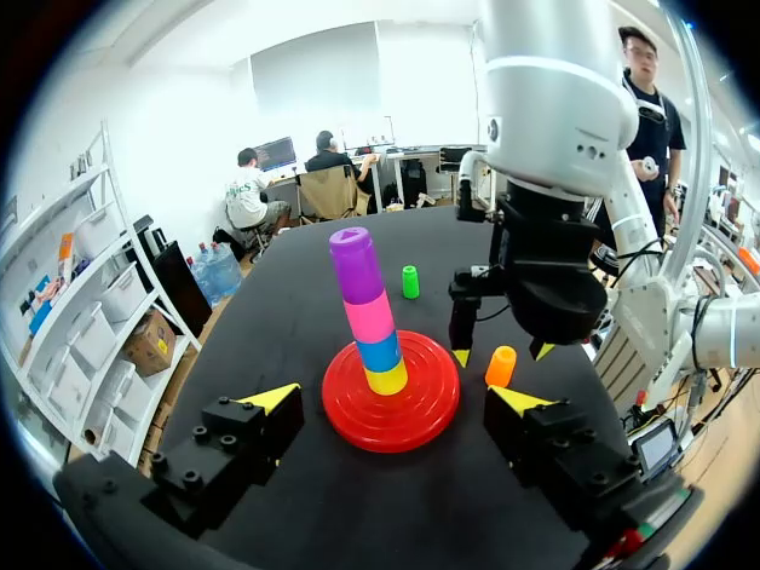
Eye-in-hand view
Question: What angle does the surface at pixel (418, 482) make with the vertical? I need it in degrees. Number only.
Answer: 90

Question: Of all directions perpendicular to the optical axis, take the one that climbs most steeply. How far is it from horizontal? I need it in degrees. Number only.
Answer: 55

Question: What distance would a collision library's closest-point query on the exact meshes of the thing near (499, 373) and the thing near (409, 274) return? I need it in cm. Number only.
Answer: 20

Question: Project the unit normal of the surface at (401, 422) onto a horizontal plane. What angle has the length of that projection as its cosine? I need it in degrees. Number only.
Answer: 88

